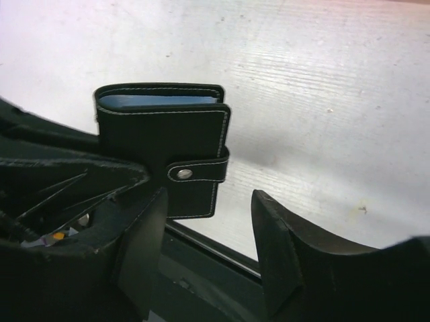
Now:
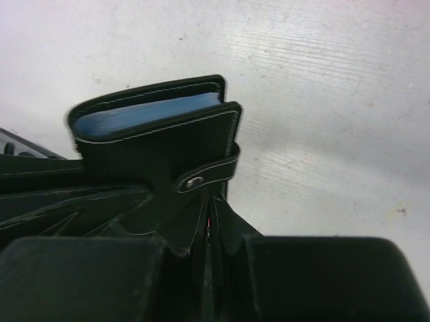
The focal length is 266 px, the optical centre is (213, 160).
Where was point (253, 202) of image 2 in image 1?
[230, 203]
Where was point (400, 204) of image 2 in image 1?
[360, 202]
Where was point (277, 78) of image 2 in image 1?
[249, 89]
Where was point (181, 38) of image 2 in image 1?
[167, 55]
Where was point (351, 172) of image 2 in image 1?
[315, 173]
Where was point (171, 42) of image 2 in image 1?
[159, 59]
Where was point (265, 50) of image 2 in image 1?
[238, 64]
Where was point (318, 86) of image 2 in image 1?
[284, 95]
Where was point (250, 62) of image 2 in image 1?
[226, 75]
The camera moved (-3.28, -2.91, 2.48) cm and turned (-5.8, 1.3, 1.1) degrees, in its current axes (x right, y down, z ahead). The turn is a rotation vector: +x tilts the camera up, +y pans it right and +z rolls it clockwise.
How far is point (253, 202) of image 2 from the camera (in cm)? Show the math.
Same point in image 1: (230, 203)
Lens distortion: small
Without the rotation = (230, 203) rotated by (5.8, -1.3, -1.1) degrees = (224, 175)
Parallax in x = 224 - 253 = -29 px
Pixels from centre = 224 - 213 = 11 px
Depth = (focal length * move right - pixels from centre * move ahead) / parallax = (266 * (-3.28) - 11 * 2.48) / (-29) = (-872.48 - 27.28) / (-29) = -899.76 / (-29) = 31.0 cm
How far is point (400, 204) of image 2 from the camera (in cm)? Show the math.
Same point in image 1: (360, 202)
Lens distortion: small
Without the rotation = (360, 202) rotated by (5.8, -1.3, -1.1) degrees = (351, 172)
Parallax in x = 351 - 400 = -49 px
Pixels from centre = 351 - 213 = 138 px
Depth = (focal length * move right - pixels from centre * move ahead) / parallax = (266 * (-3.28) - 138 * 2.48) / (-49) = (-872.48 - 342.24) / (-49) = -1214.72 / (-49) = 24.8 cm
